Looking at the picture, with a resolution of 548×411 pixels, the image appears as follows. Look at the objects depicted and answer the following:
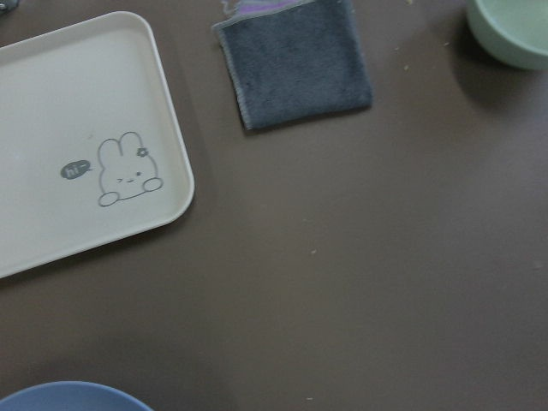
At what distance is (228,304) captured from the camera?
1.101ft

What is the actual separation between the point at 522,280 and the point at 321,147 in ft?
0.669

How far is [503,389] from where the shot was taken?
31.3cm

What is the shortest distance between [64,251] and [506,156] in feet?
1.311

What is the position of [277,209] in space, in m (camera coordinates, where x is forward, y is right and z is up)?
(0.352, 0.002, -0.005)

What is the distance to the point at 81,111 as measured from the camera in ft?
1.243

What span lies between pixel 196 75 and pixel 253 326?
0.787 feet

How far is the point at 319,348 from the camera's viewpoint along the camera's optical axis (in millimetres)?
325

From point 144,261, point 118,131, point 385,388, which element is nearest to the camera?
point 385,388

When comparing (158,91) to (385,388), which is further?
(158,91)

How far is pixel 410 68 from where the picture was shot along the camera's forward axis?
0.377 meters

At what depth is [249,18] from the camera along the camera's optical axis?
38.1cm

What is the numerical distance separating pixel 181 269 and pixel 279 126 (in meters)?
0.157

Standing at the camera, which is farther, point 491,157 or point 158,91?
point 158,91

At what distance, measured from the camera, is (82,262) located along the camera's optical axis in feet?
1.143

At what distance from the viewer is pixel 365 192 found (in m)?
0.352

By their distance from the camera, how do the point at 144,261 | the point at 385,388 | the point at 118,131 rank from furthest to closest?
the point at 118,131, the point at 144,261, the point at 385,388

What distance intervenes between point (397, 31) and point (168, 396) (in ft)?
1.281

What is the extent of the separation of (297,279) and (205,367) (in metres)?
0.105

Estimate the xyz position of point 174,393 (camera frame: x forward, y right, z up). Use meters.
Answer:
(0.322, -0.082, -0.154)

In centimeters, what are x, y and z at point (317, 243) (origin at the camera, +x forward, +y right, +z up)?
(34.4, 3.7, -3.4)

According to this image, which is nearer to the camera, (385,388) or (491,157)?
(385,388)

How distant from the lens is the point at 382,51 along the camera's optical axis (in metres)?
0.381
